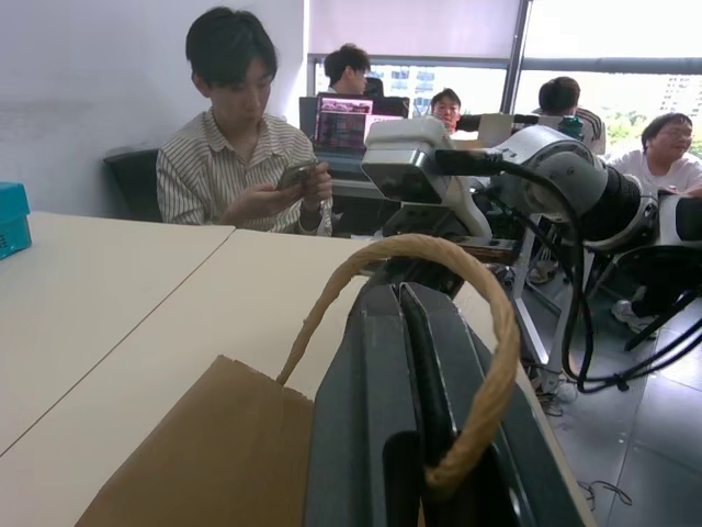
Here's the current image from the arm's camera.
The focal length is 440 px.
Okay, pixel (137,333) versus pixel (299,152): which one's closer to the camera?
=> It's pixel (137,333).
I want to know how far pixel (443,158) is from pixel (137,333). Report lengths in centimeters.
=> That's roughly 38.4 cm.
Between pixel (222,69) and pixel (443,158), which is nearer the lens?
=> Pretty sure it's pixel (443,158).
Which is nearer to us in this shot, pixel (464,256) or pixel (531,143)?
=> The closer one is pixel (464,256).
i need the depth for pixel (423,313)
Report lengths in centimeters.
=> Roughly 7.6 cm.
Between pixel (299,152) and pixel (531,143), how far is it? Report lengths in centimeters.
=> 80.3 cm
